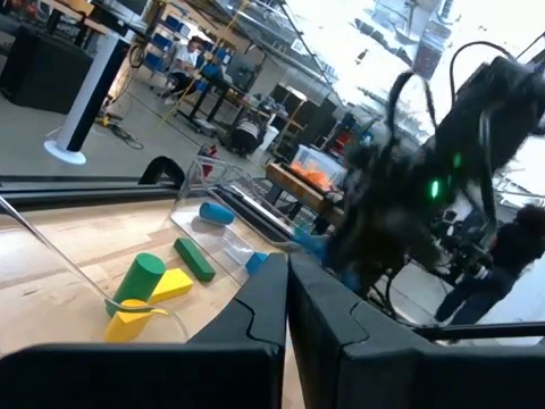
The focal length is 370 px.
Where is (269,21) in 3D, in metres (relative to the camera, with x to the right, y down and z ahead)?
(-0.038, -2.197, 4.412)

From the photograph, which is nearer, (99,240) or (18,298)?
(18,298)

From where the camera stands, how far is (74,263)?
0.355 metres

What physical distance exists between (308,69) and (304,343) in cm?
472.7

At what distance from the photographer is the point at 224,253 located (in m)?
0.573

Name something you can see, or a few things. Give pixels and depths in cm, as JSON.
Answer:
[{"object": "green cylinder", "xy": [142, 276], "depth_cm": 31.7}, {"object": "green bar", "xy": [193, 260], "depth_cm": 48.1}]

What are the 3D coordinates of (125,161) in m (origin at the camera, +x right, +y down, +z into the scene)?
(-1.311, -0.379, 3.217)

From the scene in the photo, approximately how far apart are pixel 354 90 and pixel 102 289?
4.493 metres

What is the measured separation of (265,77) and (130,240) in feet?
14.421

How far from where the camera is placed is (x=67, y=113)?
323.9 cm

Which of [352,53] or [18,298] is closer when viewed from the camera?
[18,298]

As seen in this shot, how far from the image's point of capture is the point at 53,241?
1.192ft

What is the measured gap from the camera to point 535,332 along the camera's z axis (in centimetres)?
64.8

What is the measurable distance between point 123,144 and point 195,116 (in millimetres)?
1353

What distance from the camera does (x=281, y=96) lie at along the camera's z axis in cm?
455.3

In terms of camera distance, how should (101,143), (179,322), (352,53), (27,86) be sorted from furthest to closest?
(352,53) > (101,143) > (27,86) > (179,322)

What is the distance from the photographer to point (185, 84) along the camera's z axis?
4603 millimetres

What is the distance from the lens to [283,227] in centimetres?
86.2
